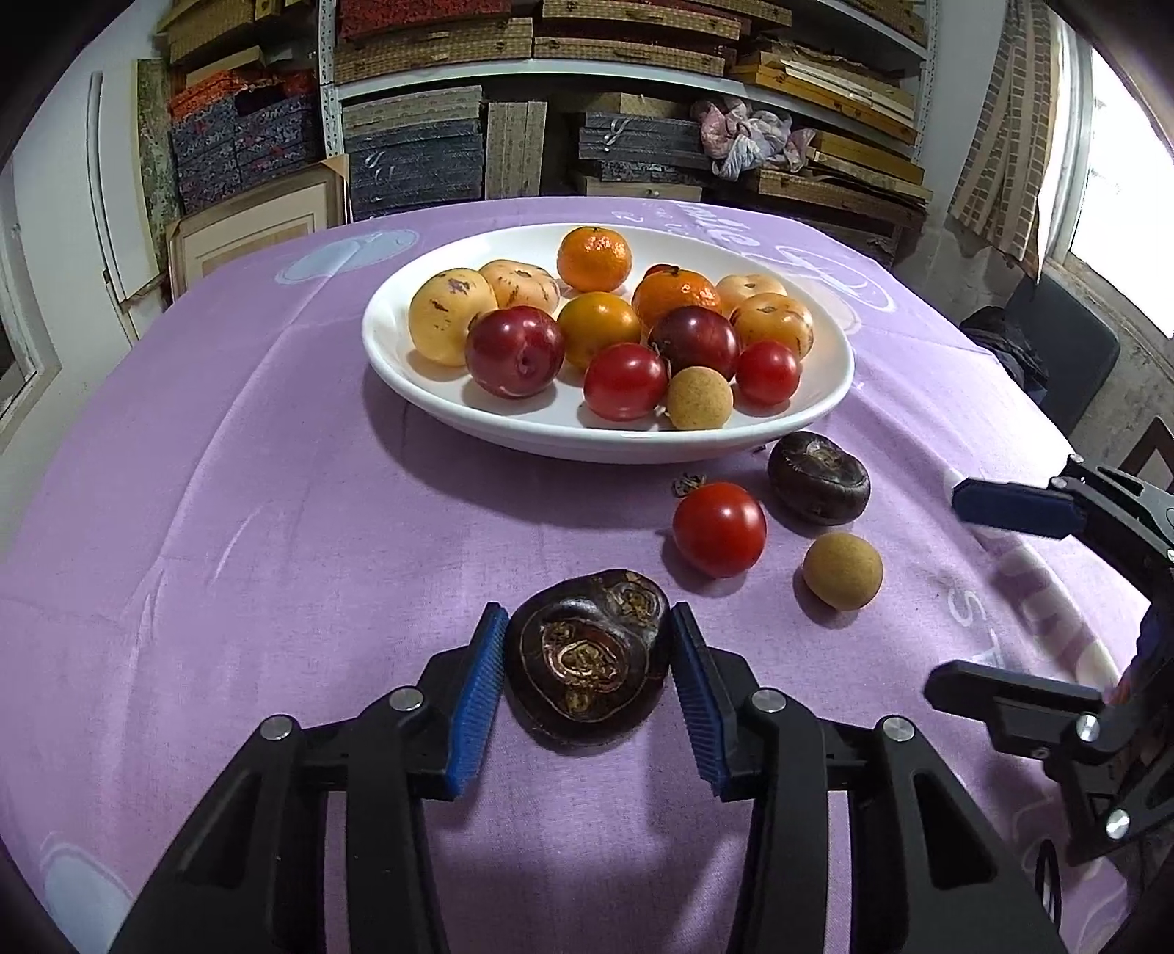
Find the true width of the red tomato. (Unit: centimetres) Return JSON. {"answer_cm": 3.0}
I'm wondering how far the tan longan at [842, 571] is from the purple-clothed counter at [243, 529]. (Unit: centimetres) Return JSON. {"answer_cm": 22.7}
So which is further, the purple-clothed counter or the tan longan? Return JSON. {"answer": "purple-clothed counter"}
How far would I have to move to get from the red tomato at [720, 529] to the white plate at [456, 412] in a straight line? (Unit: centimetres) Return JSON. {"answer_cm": 9.1}
